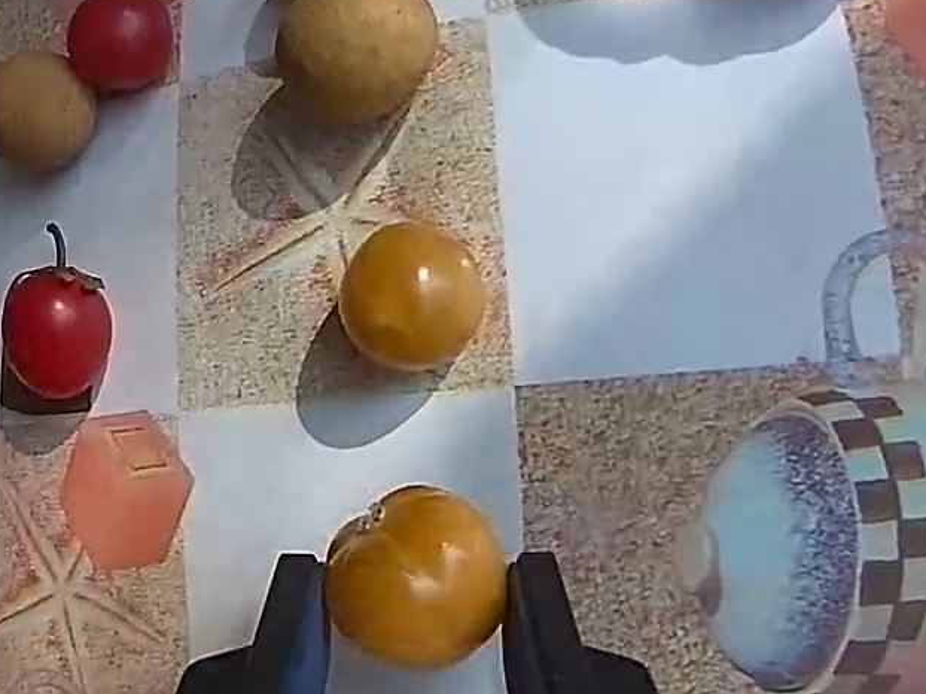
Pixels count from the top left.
<question>Does the larger yellow-orange tomato located at (413, 571) measure over 2 in across?</question>
<answer>nope</answer>
<question>In the picture, is the dark tomato located at (122, 39) further left or further right than the larger yellow-orange tomato located at (413, 571)?</question>
<answer>left</answer>
<question>With the dark tomato located at (122, 39) as the fixed target, is the larger yellow-orange tomato located at (413, 571) moved down or up in the image?</question>
<answer>up</answer>
<question>hey, quick one: if someone slid the larger yellow-orange tomato located at (413, 571) over to the dark tomato located at (122, 39), would it be getting closer to the camera or farther from it?</question>
<answer>farther</answer>
